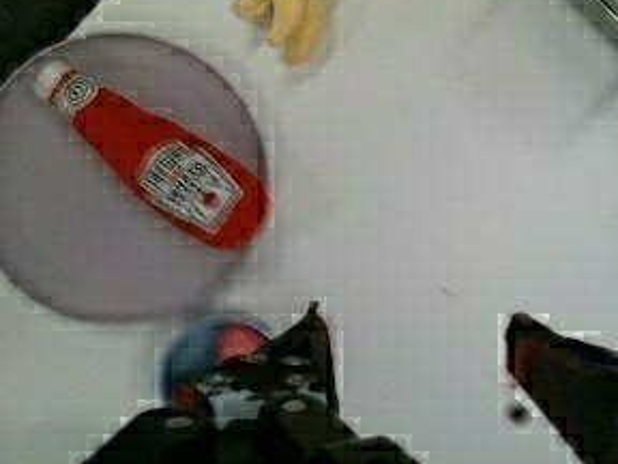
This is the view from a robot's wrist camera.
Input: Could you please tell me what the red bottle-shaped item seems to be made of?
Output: It seems to be made of soft fabric, like a plush toy.
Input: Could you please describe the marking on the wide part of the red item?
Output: It has a pale label with dark lettering and a small red shape on it.
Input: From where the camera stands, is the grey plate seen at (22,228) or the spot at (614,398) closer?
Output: the spot at (614,398)
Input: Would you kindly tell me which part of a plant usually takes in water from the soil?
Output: The roots usually take in water from the soil.
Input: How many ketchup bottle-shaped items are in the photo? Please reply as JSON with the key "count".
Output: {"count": 1}
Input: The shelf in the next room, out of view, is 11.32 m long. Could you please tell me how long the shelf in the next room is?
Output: The shelf in the next room is 11.32 m long.
